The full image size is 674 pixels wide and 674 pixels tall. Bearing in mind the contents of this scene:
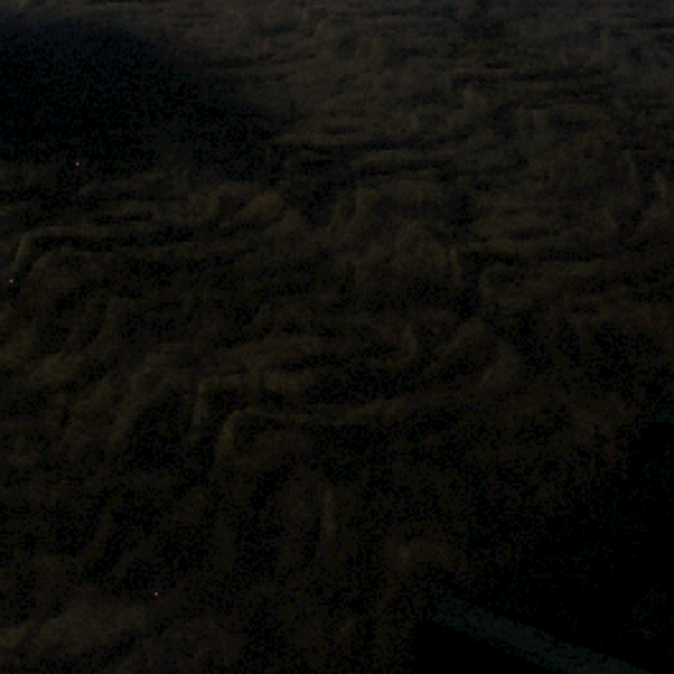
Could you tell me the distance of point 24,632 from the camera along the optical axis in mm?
2388

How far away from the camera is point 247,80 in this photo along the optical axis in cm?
537

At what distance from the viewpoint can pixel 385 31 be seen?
5.98 m

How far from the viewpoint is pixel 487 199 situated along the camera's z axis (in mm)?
4191

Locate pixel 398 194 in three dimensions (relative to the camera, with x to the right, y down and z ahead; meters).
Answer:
(0.34, -0.70, 4.29)

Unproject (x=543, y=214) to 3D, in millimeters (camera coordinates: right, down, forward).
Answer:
(1063, -594, 4137)

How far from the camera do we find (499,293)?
3.61 metres

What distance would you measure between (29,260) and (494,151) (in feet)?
8.15

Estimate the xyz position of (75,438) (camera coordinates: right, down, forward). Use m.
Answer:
(-0.93, 0.39, 3.02)

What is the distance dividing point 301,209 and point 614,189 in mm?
1661

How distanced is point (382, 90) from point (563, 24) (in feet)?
5.82

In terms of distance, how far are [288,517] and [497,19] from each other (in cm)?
468

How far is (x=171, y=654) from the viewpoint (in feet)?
7.67

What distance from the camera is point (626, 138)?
4.75m

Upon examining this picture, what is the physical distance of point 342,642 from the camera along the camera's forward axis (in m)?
2.31

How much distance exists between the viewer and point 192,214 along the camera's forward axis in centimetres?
418
